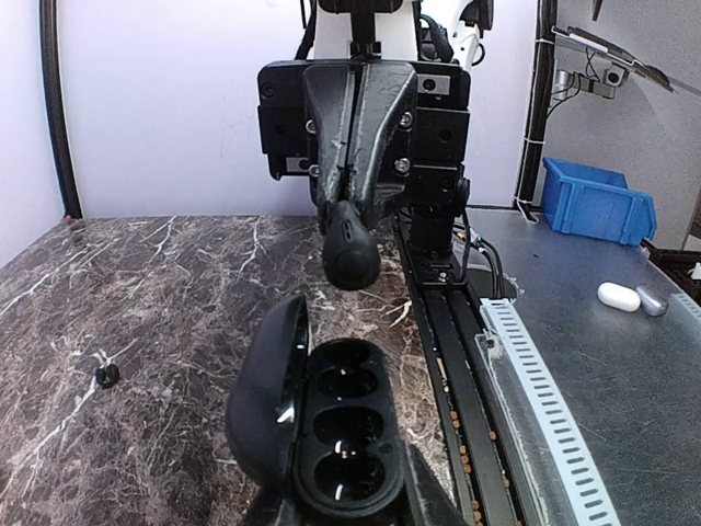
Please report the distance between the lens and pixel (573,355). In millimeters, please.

350

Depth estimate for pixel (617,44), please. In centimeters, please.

63.0

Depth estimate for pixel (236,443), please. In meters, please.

0.063

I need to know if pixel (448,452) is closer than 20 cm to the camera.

No

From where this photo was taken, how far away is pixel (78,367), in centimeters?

32.0

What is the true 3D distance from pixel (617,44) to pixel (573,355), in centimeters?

80.8

